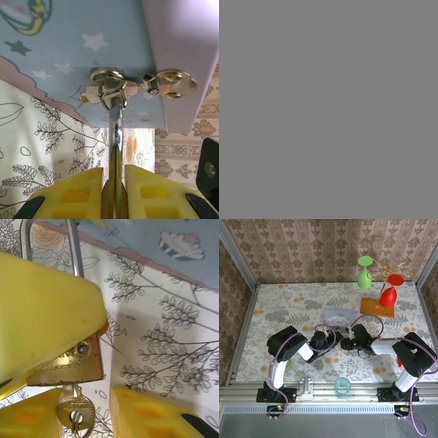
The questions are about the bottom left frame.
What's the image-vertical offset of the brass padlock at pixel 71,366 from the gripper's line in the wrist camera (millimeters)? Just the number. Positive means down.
-33
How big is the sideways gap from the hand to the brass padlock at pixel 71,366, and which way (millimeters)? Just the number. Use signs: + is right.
-6
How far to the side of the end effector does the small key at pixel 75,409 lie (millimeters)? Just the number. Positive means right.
-6
